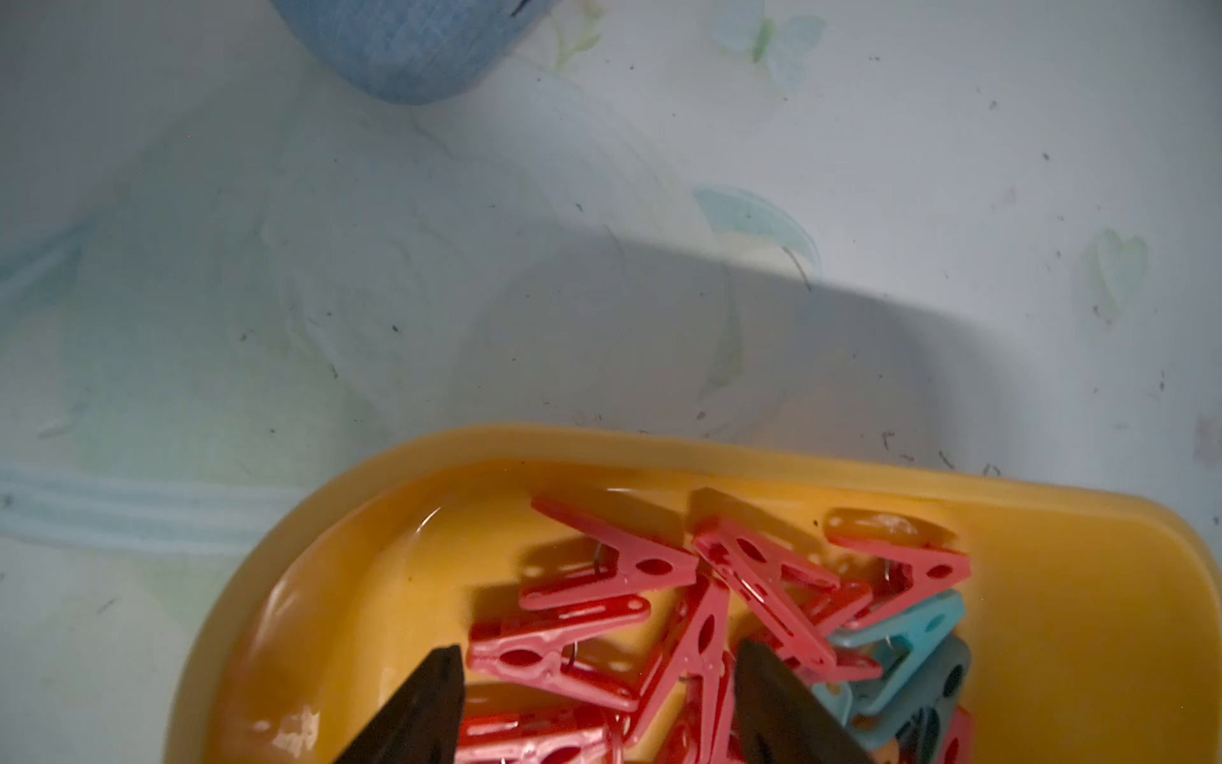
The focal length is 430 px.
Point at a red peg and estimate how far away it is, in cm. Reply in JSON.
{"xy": [689, 650], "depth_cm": 13.7}
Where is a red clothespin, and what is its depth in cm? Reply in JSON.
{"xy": [646, 566], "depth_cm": 13.6}
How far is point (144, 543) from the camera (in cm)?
11.6
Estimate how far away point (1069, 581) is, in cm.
13.6
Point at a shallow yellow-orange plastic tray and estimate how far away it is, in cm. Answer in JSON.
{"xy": [405, 552], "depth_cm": 12.4}
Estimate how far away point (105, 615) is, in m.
0.114
